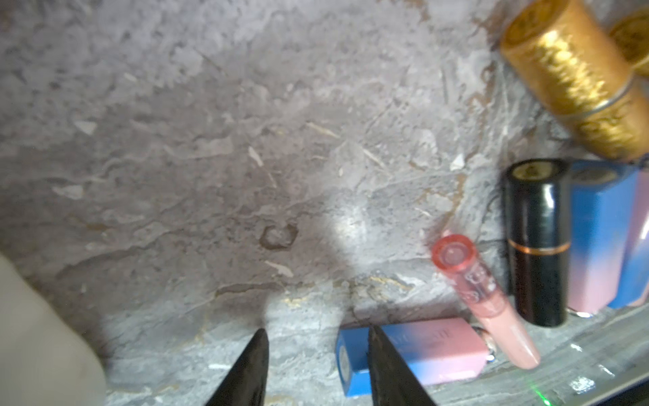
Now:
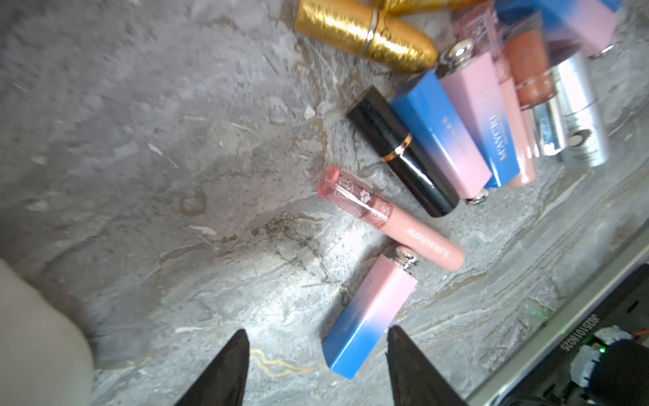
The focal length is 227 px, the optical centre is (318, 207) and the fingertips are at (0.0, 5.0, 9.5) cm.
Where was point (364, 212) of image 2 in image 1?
[478, 301]
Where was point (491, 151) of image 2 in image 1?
[630, 275]
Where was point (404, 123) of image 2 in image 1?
[572, 225]
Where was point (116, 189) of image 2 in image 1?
[187, 195]
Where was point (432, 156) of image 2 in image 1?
[571, 263]
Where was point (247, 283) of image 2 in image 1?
[306, 334]
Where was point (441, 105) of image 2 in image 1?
[621, 214]
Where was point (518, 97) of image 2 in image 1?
out of view
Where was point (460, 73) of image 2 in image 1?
out of view
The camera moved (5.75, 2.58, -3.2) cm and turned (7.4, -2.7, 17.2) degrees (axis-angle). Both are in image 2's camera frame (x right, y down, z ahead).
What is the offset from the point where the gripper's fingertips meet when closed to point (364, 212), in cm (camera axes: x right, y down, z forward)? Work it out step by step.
Match in image 1: (478, 301)
Lens distortion: small
Corrected for the turn = (478, 301) rotated by (-7.4, 2.7, -17.2) degrees = (531, 282)
Shift in x = 531 - 364 = 167 px
Pixels from centre = 531 - 318 = 213 px
Depth = (focal length * move right - pixels from centre * move ahead) / shift = (227 * 5.75 - 213 * (-3.2)) / 167 = (1305.25 - (-681.6)) / 167 = 1986.85 / 167 = 11.9 cm
Right of the camera = (x - centre x) * depth / focal length = (364 - 318) * 11.9 / 227 = 2.4 cm
Down from the camera = (y - centre y) * depth / focal length = (212 - 207) * 11.9 / 227 = 0.3 cm
Offset = (right, down, depth) - fingertips = (2.4, 0.3, 11.9) - (0.0, 5.0, 9.5) = (2.4, -4.7, 2.4) cm
Between the fingers? no
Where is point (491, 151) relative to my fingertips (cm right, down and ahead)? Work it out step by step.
Match in image 1: (630, 275)
Lens distortion: small
Corrected for the turn = (630, 275) rotated by (-7.4, 2.7, -17.2) degrees = (682, 206)
Shift in x = 682 - 491 = 191 px
Pixels from centre = 682 - 318 = 364 px
Depth = (focal length * move right - pixels from centre * move ahead) / shift = (227 * 5.75 - 364 * (-3.2)) / 191 = (1305.25 - (-1164.8)) / 191 = 2470.05 / 191 = 12.9 cm
Right of the camera: about 9.8 cm
Down from the camera: about -3.0 cm
Offset = (right, down, depth) - fingertips = (9.8, -3.0, 12.9) - (0.0, 5.0, 9.5) = (9.8, -8.0, 3.4) cm
Between the fingers? no
